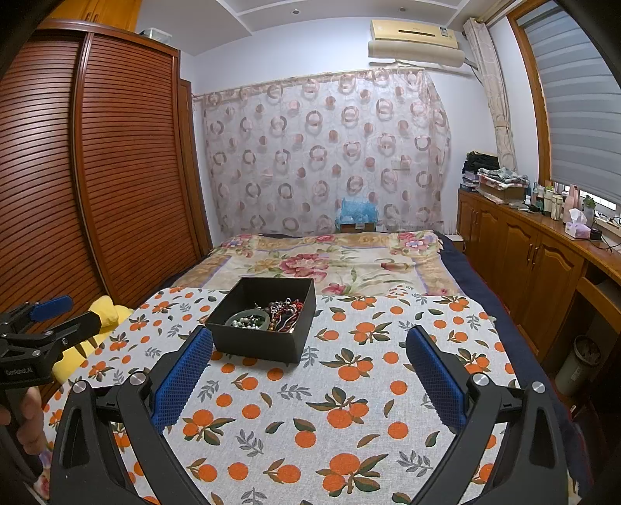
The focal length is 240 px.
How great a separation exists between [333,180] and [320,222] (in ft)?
1.353

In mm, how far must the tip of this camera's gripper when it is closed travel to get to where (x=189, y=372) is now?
69

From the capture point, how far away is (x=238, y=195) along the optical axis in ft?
7.308

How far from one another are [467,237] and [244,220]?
2.143 metres

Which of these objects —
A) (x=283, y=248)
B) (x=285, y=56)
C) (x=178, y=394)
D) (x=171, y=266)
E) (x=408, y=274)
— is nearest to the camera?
(x=178, y=394)

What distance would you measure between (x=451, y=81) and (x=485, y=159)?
81.9 centimetres

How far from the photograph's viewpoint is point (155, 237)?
1.040 meters

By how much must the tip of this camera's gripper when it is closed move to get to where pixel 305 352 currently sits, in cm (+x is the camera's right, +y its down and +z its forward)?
(-0.6, 8.6, 17.9)

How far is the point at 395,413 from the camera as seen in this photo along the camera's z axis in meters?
0.206

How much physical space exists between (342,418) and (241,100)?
2439mm

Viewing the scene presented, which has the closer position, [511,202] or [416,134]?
[511,202]

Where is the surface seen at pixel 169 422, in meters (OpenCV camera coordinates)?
(-0.051, 0.058, 0.061)

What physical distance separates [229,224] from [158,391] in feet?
8.098

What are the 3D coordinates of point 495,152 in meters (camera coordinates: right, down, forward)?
(1.790, -1.054, 1.589)

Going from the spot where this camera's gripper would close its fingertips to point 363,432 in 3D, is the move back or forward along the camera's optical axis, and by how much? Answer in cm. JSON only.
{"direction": "forward", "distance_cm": 6.3}

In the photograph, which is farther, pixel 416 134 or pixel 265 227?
pixel 265 227

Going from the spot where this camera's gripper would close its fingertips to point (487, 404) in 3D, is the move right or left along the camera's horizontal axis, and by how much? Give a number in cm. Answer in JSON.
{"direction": "right", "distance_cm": 5.4}

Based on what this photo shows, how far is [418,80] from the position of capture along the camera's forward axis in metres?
1.501

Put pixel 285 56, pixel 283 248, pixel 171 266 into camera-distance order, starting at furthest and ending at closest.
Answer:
pixel 285 56
pixel 283 248
pixel 171 266

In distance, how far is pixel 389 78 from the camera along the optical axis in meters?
1.559

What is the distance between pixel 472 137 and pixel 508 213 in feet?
3.281

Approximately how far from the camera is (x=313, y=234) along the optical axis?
228.2cm

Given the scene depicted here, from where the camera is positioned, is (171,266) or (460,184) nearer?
(171,266)

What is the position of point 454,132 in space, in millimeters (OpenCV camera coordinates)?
(1316, -1177, 1643)

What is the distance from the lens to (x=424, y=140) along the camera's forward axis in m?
1.720

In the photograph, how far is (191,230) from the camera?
53.19 inches

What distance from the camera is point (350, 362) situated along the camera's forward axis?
28.3 cm
